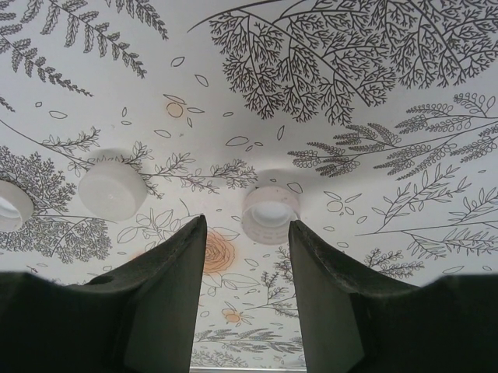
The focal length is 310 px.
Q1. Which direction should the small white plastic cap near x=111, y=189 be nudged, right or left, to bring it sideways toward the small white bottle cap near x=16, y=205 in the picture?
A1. left

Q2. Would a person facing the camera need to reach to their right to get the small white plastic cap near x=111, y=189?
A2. yes

